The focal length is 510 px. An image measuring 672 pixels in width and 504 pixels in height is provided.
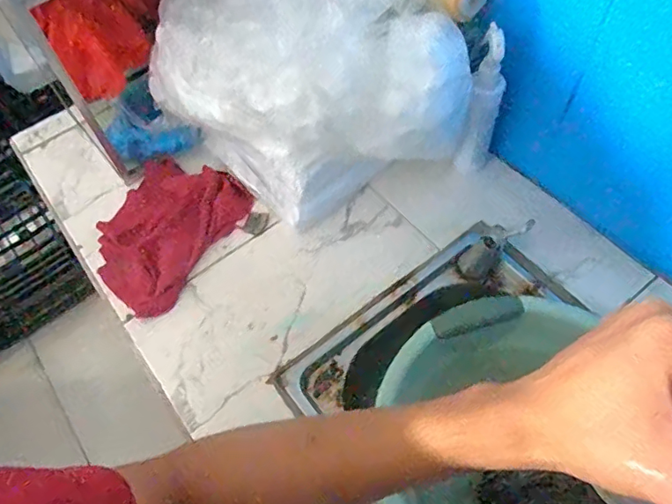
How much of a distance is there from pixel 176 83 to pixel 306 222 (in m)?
0.254

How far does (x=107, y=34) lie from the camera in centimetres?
66.8

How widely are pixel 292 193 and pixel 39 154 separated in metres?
0.501

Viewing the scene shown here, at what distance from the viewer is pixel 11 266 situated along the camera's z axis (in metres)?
1.650

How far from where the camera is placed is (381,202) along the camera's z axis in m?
0.781

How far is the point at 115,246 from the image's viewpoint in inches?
29.94

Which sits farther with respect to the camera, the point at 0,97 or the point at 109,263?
the point at 0,97

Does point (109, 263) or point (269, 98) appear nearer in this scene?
point (269, 98)

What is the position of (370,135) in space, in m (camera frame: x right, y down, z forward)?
(0.041, -0.140, 0.613)

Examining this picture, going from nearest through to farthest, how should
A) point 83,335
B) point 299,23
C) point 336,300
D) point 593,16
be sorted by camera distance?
point 299,23
point 593,16
point 336,300
point 83,335

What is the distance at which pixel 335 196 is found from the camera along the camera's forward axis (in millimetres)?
756

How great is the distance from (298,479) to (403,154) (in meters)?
0.464

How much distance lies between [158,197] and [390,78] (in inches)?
16.83

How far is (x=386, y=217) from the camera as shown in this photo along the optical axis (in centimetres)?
76.7

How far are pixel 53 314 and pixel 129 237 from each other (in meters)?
1.135

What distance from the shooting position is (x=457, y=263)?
72.7cm

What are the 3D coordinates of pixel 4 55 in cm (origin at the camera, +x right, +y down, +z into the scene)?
(-59.6, -35.3, 92.1)

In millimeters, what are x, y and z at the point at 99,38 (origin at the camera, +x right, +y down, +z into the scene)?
(-307, -278, 666)

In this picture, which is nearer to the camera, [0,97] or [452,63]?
[452,63]

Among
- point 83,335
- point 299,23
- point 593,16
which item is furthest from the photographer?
point 83,335

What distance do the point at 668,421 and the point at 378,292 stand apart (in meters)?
0.506

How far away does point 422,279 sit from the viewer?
707 mm

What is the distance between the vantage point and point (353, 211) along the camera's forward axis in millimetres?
771
